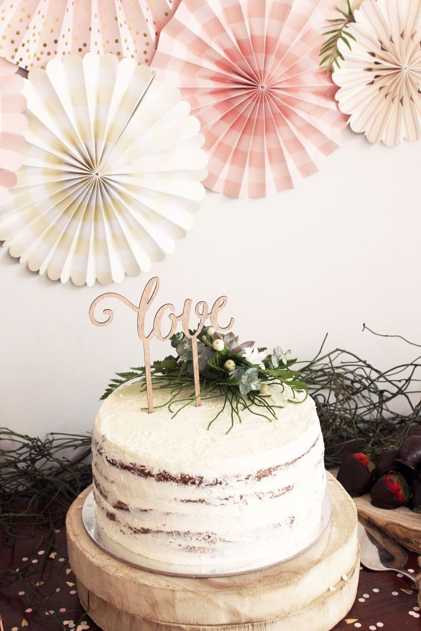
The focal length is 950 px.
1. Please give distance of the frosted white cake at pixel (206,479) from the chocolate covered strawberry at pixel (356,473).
Around 0.257 metres.
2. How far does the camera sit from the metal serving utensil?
About 0.941 metres from the camera.
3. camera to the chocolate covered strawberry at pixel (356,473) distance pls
Maybe 1.004 metres.
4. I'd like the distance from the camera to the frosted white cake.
The camera is 0.802 metres from the frosted white cake.
